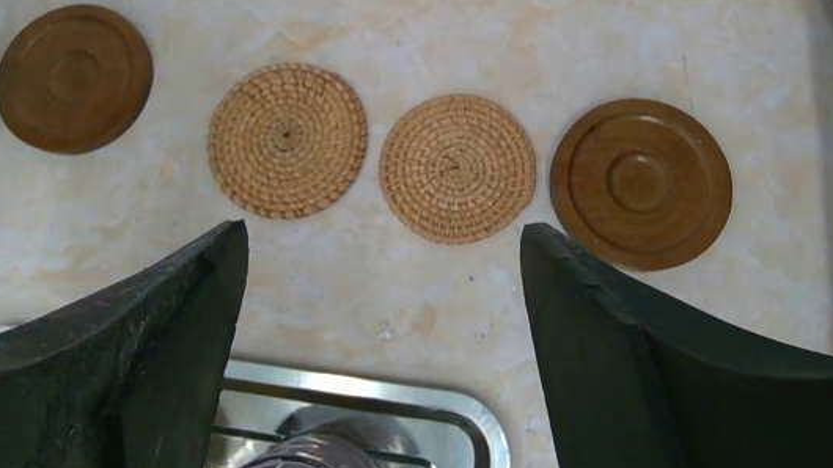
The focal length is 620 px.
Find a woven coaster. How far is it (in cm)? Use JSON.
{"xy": [289, 131], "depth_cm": 40.9}
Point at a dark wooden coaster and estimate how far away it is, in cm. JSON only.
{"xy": [638, 175], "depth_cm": 38.5}
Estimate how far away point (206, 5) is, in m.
0.442
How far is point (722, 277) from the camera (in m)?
0.371
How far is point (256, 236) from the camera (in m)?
0.398
